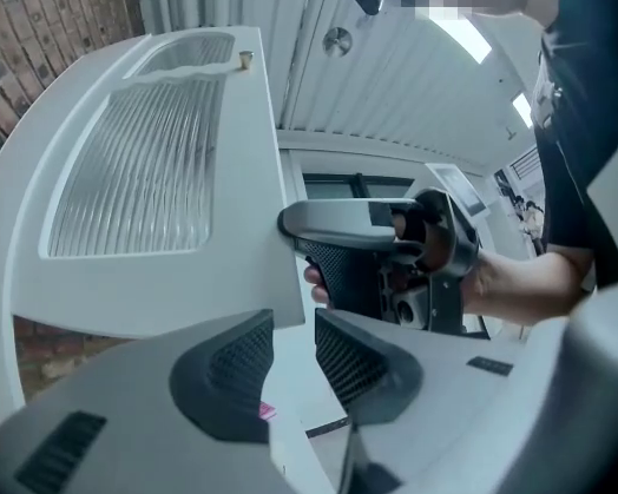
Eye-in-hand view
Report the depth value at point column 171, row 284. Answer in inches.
4.4 inches

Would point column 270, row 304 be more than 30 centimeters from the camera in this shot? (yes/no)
No

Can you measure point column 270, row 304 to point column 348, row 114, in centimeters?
212.9 centimeters

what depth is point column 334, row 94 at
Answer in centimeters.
133.6 centimeters

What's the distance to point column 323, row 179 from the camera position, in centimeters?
217.8 centimeters

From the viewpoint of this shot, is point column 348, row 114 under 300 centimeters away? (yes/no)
Yes

